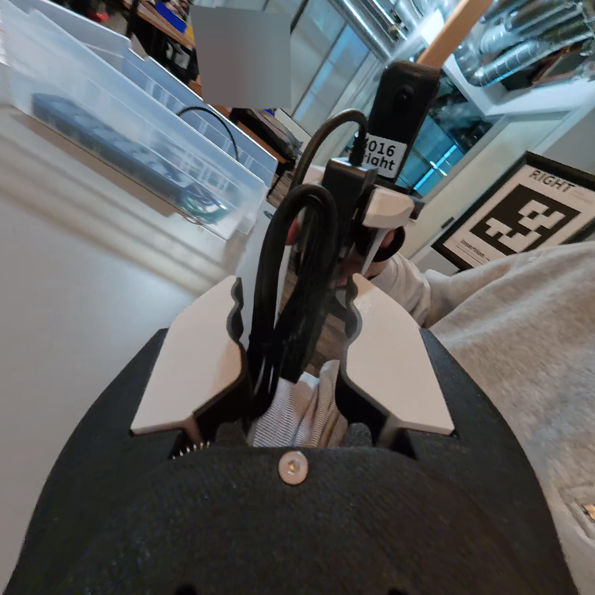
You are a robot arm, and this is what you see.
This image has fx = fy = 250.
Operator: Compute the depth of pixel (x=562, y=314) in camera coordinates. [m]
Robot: approx. 0.220 m
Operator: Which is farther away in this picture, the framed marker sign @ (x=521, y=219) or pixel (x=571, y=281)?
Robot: the framed marker sign @ (x=521, y=219)
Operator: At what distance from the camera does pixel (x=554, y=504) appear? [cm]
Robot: approx. 16.4 cm
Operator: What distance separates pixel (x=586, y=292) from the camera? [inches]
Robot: approx. 8.6 in
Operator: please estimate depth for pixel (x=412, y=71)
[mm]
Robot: approx. 186 mm
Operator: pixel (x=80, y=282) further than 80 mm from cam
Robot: yes
